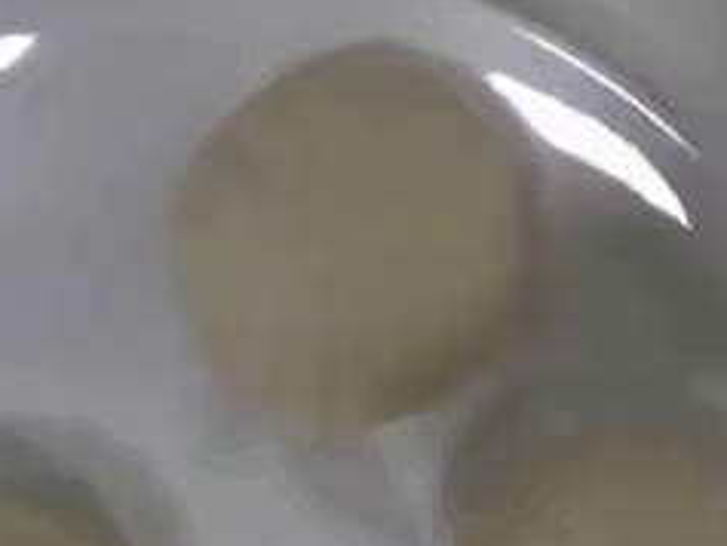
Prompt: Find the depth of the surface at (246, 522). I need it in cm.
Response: 24.8 centimeters

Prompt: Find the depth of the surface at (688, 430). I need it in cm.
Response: 24.8 centimeters

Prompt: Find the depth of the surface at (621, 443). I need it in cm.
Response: 24.8 centimeters

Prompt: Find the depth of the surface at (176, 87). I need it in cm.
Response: 25.2 centimeters

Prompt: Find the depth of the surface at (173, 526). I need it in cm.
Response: 24.8 centimeters

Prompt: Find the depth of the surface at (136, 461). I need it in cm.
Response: 25.0 centimeters

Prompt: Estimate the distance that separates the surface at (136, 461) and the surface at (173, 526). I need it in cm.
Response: 1.7 centimeters

